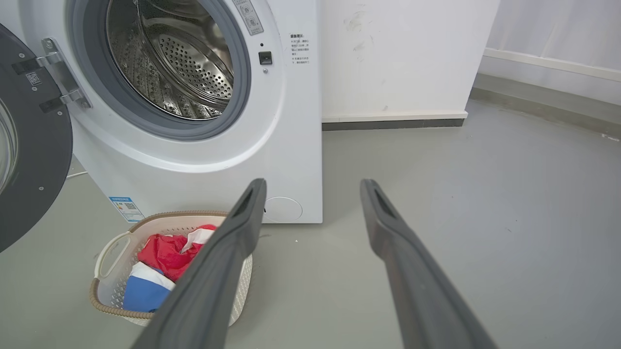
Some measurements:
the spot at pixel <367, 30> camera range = 90.7 cm.
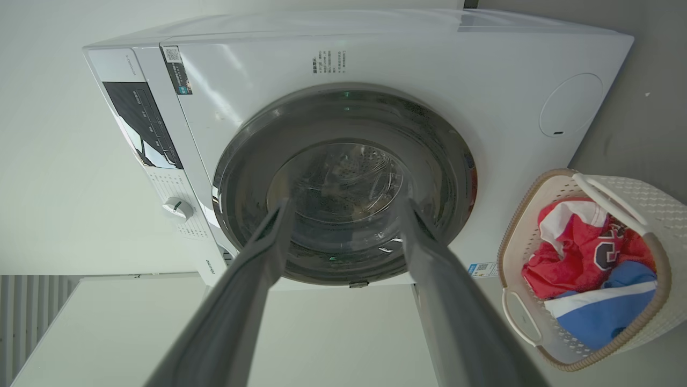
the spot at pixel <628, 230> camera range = 40.0 cm.
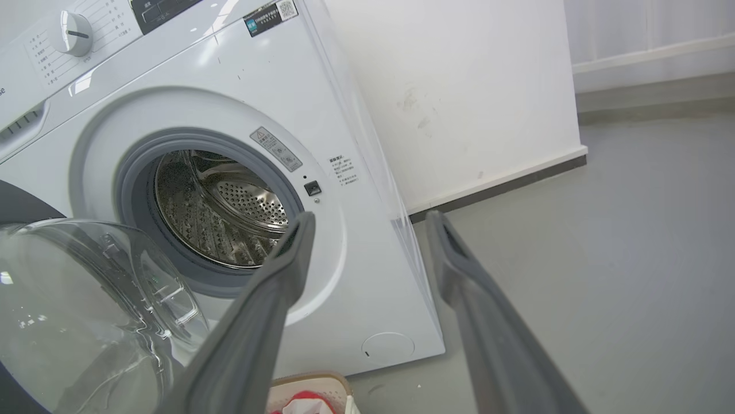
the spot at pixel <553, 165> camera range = 103.9 cm.
